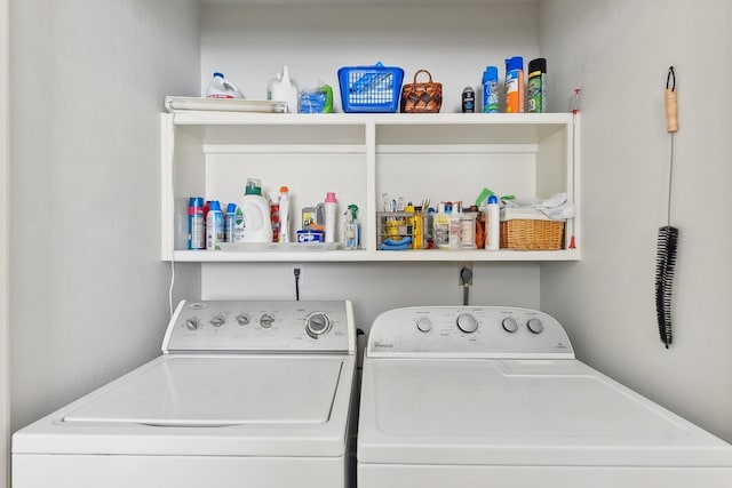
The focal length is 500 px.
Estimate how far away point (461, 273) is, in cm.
193.0
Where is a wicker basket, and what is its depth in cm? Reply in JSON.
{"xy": [531, 232], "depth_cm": 161.4}
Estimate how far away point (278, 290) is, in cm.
195.9
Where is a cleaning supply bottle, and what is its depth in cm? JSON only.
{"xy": [256, 214], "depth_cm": 172.3}
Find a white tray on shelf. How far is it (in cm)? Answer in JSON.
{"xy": [278, 246], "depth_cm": 166.0}
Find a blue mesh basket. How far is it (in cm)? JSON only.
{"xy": [371, 88], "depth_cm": 164.4}
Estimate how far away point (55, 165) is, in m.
1.168
